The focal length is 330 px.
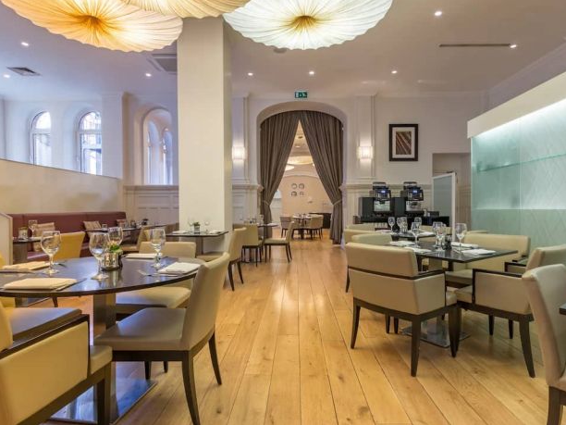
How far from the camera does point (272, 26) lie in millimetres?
3417

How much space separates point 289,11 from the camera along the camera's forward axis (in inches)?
121

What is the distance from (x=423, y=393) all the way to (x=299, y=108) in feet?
26.5

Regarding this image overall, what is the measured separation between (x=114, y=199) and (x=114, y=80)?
2.82 meters

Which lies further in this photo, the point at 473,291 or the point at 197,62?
the point at 197,62

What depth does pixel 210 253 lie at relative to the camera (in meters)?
4.91

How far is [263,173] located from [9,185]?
542 centimetres

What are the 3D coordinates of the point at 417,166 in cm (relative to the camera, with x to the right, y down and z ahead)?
(340, -117, 819)

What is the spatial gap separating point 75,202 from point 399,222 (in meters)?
6.77

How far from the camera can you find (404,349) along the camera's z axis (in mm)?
2615

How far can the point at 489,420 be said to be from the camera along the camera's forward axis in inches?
68.0

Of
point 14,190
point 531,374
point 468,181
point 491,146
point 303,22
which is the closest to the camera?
point 531,374

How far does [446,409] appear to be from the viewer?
6.01ft

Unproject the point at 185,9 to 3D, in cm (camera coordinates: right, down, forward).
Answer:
(-75, -157, 258)

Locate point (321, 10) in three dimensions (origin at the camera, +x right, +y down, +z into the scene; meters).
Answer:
(0.36, -1.86, 3.02)

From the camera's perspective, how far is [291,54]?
6.10 meters

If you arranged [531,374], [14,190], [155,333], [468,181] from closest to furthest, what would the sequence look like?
1. [155,333]
2. [531,374]
3. [14,190]
4. [468,181]

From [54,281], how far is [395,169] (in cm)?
784

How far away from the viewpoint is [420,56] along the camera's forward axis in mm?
6173

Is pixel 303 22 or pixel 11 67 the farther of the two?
pixel 11 67

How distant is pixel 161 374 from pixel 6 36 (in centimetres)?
650

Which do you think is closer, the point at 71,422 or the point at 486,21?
the point at 71,422

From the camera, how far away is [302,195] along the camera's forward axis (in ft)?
61.2
